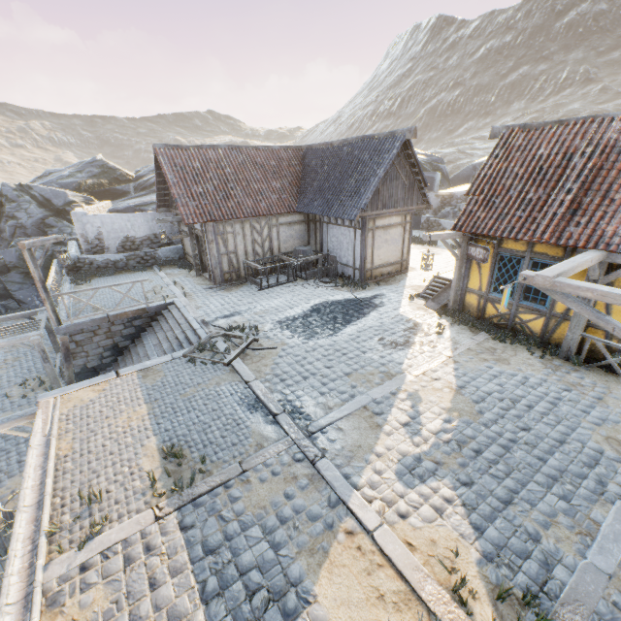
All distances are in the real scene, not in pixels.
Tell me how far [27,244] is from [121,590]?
10.6 meters

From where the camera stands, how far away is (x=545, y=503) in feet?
15.7

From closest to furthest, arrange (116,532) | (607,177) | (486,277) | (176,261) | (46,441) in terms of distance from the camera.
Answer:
(116,532)
(46,441)
(607,177)
(486,277)
(176,261)

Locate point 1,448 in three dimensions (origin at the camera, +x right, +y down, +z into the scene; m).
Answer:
(-10.26, 4.59, 10.30)

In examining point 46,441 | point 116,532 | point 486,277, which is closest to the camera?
point 116,532

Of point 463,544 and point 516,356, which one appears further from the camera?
point 516,356

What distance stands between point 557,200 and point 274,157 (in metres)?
12.9

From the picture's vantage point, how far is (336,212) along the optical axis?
12992mm

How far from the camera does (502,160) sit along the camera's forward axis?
31.3 ft

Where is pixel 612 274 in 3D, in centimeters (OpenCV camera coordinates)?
(680, -82, 698)

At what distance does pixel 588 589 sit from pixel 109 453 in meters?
7.59

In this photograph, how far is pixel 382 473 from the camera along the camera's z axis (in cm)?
532

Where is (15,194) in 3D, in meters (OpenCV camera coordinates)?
(-21.25, -8.34, 22.33)

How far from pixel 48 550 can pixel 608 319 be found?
9.29 metres

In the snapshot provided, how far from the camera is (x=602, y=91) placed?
59656 millimetres

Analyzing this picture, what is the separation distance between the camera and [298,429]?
6227 mm

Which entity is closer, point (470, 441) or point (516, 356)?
point (470, 441)

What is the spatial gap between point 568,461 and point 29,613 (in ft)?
26.6

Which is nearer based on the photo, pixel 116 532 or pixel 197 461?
pixel 116 532

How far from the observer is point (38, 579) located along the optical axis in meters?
4.02

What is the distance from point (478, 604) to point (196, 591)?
3.45m

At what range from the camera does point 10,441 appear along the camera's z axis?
417 inches

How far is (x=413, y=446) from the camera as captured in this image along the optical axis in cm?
582
